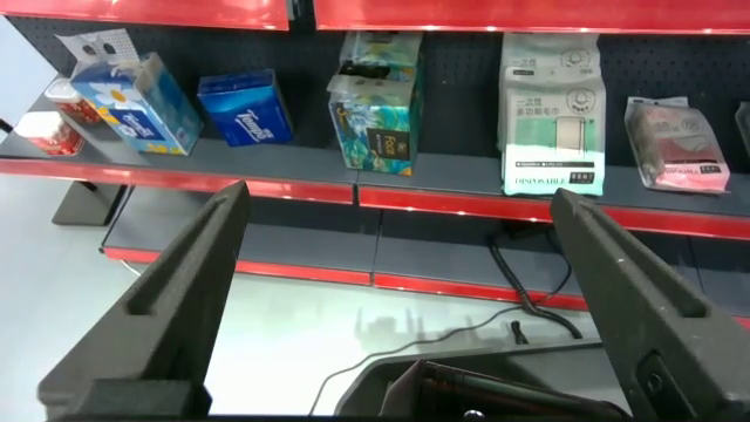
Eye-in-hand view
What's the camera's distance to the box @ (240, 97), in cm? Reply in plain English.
71.5 cm or so.
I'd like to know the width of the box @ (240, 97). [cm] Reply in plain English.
It measures about 14.6 cm.
